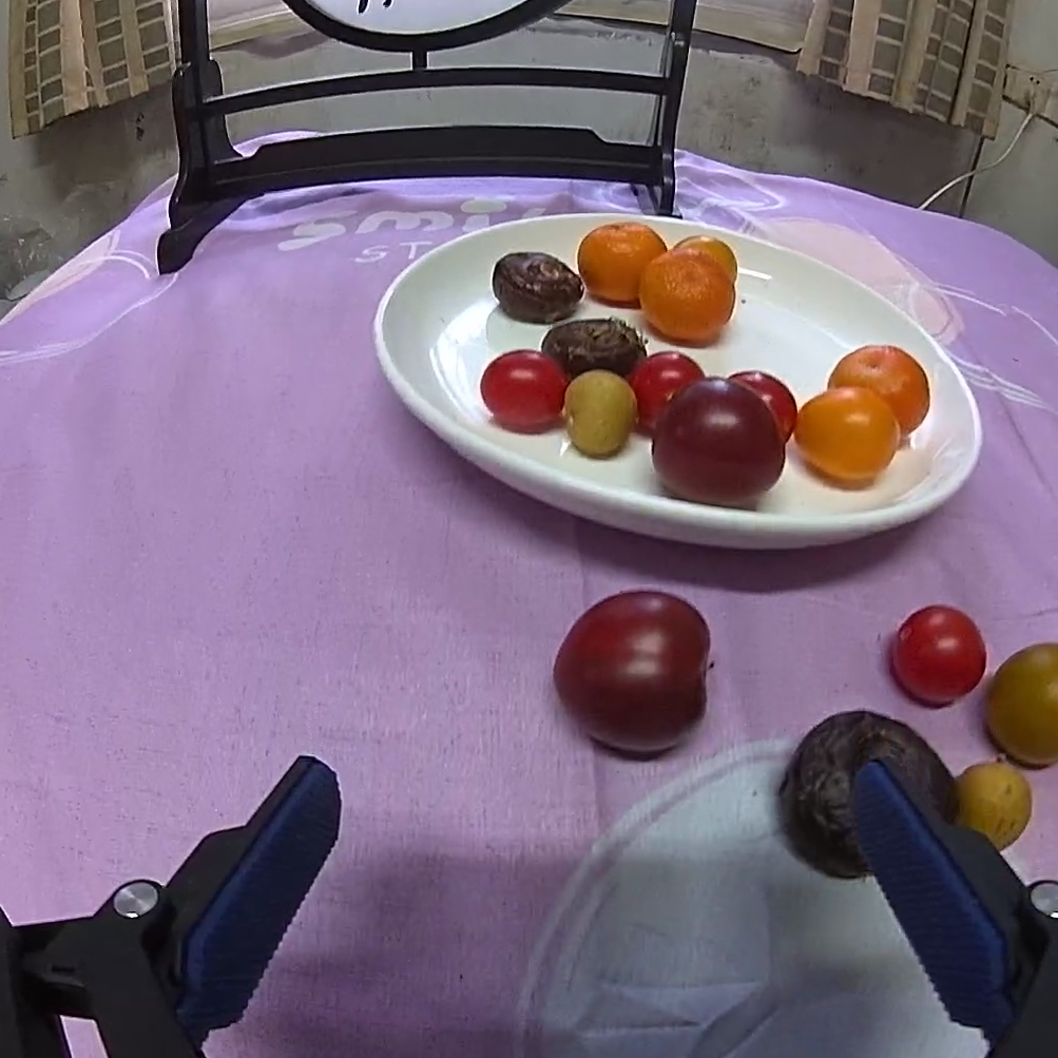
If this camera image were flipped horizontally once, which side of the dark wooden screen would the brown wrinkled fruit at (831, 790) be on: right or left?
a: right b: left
b: left
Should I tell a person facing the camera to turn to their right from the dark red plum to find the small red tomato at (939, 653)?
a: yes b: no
b: no
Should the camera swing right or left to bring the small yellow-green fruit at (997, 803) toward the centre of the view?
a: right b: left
a: right
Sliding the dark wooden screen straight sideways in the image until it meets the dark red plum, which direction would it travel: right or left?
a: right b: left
a: right
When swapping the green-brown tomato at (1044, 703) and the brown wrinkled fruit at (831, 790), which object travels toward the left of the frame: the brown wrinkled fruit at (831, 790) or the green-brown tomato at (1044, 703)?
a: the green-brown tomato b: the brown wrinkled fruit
a: the green-brown tomato
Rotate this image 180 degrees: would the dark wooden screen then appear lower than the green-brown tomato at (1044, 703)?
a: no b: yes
b: yes
